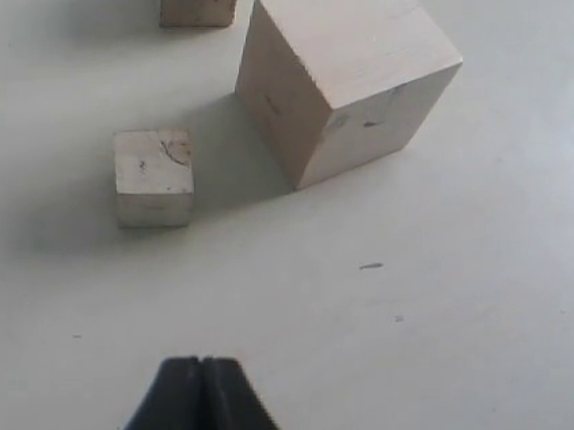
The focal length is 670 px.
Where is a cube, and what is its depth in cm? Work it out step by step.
Position in the image: (348, 64)
Edges: (252, 119), (426, 13)
Size in pixels = sqrt((426 - 252)^2 + (119 - 13)^2) = 204 px
True size ≈ 11.0 cm
Distance from the camera = focal length * true size / size in pixels = 670 * 11.0 / 204 = 36.1 cm
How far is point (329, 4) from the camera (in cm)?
34.7
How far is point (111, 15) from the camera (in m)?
0.438
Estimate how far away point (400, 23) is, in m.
0.346
